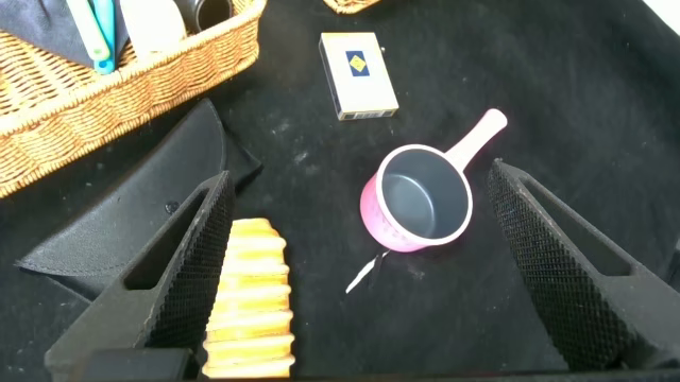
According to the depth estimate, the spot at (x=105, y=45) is 26.8 centimeters from the camera.
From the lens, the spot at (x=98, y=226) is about 22.5 centimeters away.
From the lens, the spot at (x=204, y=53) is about 28.3 centimeters away.
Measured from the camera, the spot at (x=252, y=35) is 30.5 centimeters away.
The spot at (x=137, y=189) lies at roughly 23.9 centimeters from the camera.
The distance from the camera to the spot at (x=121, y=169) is 28.3 centimeters.
